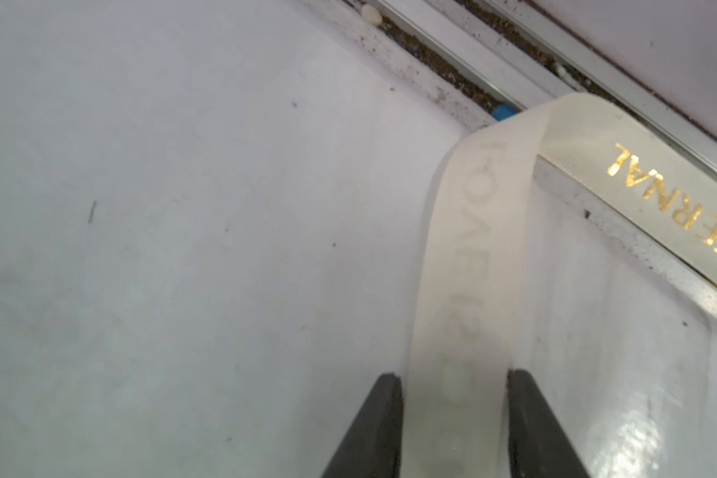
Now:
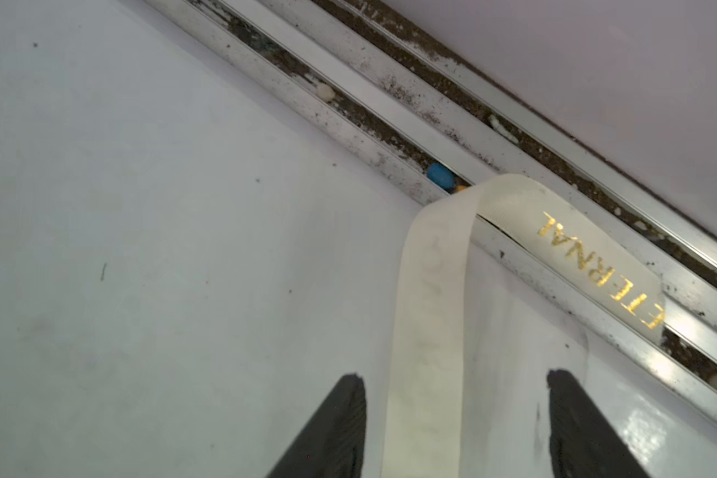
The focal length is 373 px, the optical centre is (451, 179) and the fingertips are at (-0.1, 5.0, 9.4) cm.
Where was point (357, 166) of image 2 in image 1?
[413, 100]
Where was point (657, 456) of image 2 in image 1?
out of view
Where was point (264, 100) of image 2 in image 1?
[299, 16]
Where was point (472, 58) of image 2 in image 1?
out of view
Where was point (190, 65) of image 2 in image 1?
out of view
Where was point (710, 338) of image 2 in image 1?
out of view
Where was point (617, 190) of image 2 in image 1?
[702, 153]
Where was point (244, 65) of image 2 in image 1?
out of view
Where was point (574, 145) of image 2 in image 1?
[653, 100]
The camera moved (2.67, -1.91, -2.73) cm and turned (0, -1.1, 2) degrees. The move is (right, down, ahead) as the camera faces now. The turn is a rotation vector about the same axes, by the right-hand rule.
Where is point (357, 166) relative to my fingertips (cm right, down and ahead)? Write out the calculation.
In image 1: (413, 100)
Lens distortion: small
Without the rotation = (413, 100) rotated by (0, 1.1, -2) degrees = (417, 101)
Disparity in y = 101 − 166 = -65 px
Pixels from centre = 101 − 179 = -78 px
Depth = (focal length × move down − pixels from centre × move ahead) ÷ disparity = (373 × (-1.91) − (-78) × (-2.73)) ÷ (-65) = (-712.43 − 212.94) ÷ (-65) = -925.37 ÷ (-65) = 14.2 cm
Right of the camera = (x − centre x) × depth ÷ focal length = (357 − 451) × 14.2 ÷ 373 = -3.6 cm
Down from the camera = (y − centre y) × depth ÷ focal length = (166 − 179) × 14.2 ÷ 373 = -0.5 cm
Offset = (right, down, depth) − fingertips = (-3.6, -0.5, 14.2) − (-0.1, 5.0, 9.4) = (-3.5, -5.5, 4.8) cm
Between the fingers? no
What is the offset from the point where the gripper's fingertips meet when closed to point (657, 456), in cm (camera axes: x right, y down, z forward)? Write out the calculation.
In image 1: out of view, so can't triangulate
Depth by eye ≈ 12.3 cm
Right of the camera ≈ 6.8 cm
Down from the camera ≈ 8.6 cm
Offset = (right, down, depth) − fingertips = (6.8, 8.6, 12.3) − (-0.1, 5.0, 9.4) = (6.9, 3.6, 2.9) cm
Between the fingers? no
